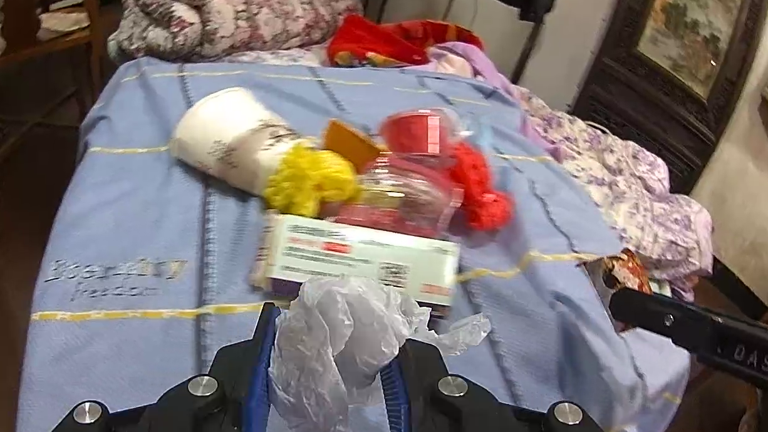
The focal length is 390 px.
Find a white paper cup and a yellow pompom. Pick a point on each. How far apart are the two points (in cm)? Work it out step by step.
White paper cup: pixel (228, 136), depth ~ 25.5 cm
Yellow pompom: pixel (309, 178), depth ~ 23.3 cm
Offset in the image plane ~ 6.5 cm
Depth offset = 25.5 - 23.3 = 2.2 cm
Total distance = sqrt(offset in the image plane**2 + depth offset**2) = sqrt(6.5**2 + 2.2**2) = 6.9 cm
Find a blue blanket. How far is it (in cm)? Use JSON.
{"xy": [141, 288], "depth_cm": 19.3}
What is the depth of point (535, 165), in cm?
39.2
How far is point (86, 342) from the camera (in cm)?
16.0
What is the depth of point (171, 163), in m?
0.279
